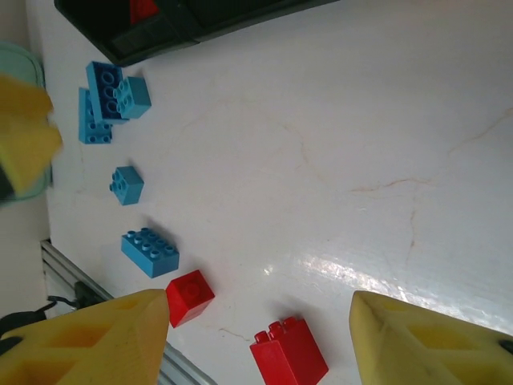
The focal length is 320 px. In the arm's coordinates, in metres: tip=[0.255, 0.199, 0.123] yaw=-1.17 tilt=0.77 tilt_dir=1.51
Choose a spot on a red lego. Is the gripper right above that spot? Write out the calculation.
Red lego: pixel (287, 356)
Going straight down, the gripper lands at: (389, 229)
Error right in the image ≈ -0.049 m
Error up in the image ≈ -0.088 m
Image right, in the arm's axes = (cos(yaw), sin(yaw)) = (cos(-1.17), sin(-1.17)) = (0.390, -0.921)
Image up, in the arm's axes = (-sin(yaw), cos(yaw)) = (0.921, 0.390)
Move = error right * image right + error up * image up = -0.049 * (0.390, -0.921) + (-0.088) * (0.921, 0.390) = (-0.100, 0.011) m
Target = tip + move = (0.255, 0.199) + (-0.100, 0.011) = (0.155, 0.210) m
Length of the move = sqrt((-0.100)^2 + 0.011^2) = 0.101 m
Lined up (within 0.02 m)? 0.101 >= 0.02, so no
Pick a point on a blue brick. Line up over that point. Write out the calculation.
Blue brick: pixel (155, 257)
Going straight down, the gripper lands at: (389, 229)
Error right in the image ≈ -0.212 m
Error up in the image ≈ -0.062 m
Image right, in the arm's axes = (cos(yaw), sin(yaw)) = (cos(-1.17), sin(-1.17)) = (0.390, -0.921)
Image up, in the arm's axes = (-sin(yaw), cos(yaw)) = (0.921, 0.390)
Move = error right * image right + error up * image up = -0.212 * (0.390, -0.921) + (-0.062) * (0.921, 0.390) = (-0.140, 0.171) m
Target = tip + move = (0.255, 0.199) + (-0.140, 0.171) = (0.115, 0.370) m
Length of the move = sqrt((-0.140)^2 + 0.171^2) = 0.221 m
Lined up already (within 0.02 m)? 0.221 >= 0.02, so no
